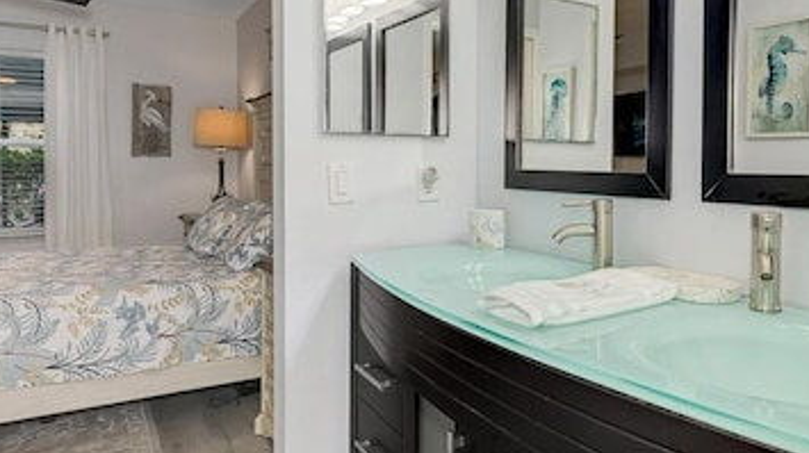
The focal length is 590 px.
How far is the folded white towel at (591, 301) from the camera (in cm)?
103.8
